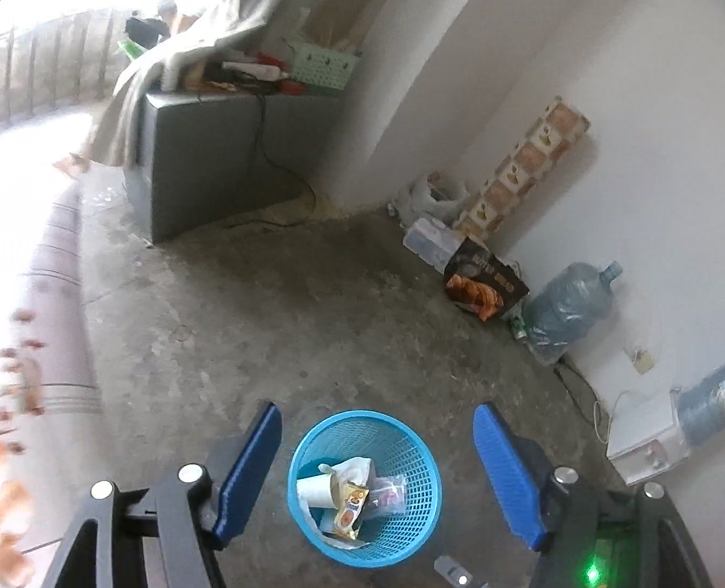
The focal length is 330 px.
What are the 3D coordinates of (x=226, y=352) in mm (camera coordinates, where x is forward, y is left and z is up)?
(687, 303, -125)

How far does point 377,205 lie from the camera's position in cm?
129.7

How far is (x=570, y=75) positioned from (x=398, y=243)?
1.019 meters

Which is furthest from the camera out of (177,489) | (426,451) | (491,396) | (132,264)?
(491,396)

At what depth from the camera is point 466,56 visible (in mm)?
814

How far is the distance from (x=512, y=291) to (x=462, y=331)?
0.719ft

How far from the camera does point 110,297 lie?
2.048 feet

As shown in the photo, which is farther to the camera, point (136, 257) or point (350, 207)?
point (350, 207)

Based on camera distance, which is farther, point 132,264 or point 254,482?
point 132,264

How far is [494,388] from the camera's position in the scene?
0.963m

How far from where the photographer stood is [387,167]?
1.123 metres

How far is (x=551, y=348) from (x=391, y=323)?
0.688 m

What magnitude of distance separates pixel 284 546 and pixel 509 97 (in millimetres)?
1633

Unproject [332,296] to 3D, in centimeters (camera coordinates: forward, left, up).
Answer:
(92.5, 8.3, -0.6)

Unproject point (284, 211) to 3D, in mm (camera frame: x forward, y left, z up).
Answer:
(1069, 259, 280)

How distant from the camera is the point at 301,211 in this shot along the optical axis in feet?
3.631

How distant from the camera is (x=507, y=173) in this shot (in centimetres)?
107.6

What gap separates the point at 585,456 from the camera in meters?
0.961

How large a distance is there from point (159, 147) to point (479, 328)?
1113 millimetres

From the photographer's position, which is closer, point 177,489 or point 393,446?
point 177,489

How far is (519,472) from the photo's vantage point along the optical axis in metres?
0.075

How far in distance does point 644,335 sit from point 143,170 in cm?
183.5

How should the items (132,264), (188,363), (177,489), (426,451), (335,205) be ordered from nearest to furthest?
(177,489) → (426,451) → (188,363) → (132,264) → (335,205)
